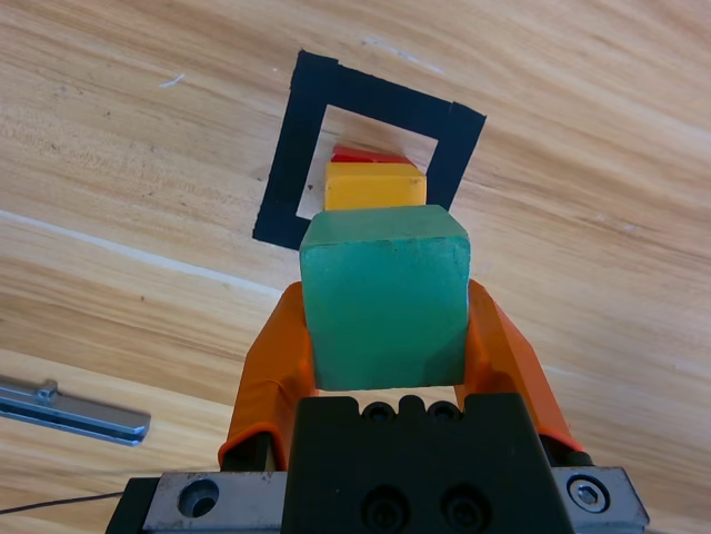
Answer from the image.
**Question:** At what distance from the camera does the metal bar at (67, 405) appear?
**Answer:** The metal bar at (67, 405) is at a depth of 11.0 inches.

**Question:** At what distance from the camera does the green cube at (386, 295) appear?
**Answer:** The green cube at (386, 295) is at a depth of 4.4 inches.

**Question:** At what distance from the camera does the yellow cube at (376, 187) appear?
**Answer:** The yellow cube at (376, 187) is at a depth of 6.4 inches.

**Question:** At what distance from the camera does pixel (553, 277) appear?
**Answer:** Pixel (553, 277) is at a depth of 10.4 inches.

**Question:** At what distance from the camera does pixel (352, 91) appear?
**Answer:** Pixel (352, 91) is at a depth of 8.9 inches.

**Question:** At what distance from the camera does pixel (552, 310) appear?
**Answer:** Pixel (552, 310) is at a depth of 10.7 inches.

